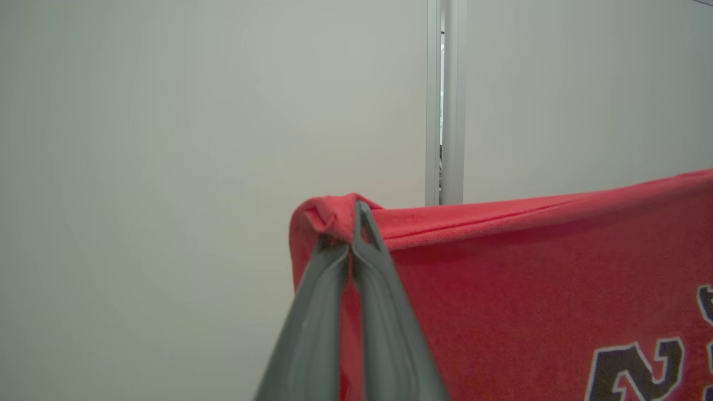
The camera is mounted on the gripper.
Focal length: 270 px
how far is it the point at column 242, row 58 to the point at column 132, row 243
(A) 0.584 m
(B) 0.330 m
B
Need depth of the point at column 132, row 243 from the camera.
(A) 0.613 m
(B) 0.923 m
(C) 1.389 m
(D) 0.407 m
D
Measure the straight-line distance from the point at column 111, row 137 to the point at column 72, row 265.
(A) 0.594 m
(B) 0.998 m
(C) 0.353 m
(D) 0.210 m
D
Estimate, in the real 3D scene, the distance from the point at column 176, row 131 to the point at column 584, row 24.
(A) 0.269 m
(B) 0.450 m
(C) 0.161 m
(D) 0.754 m
D
How far is the point at column 111, row 137 from where the picture was taken?
(A) 0.389 m
(B) 0.812 m
A
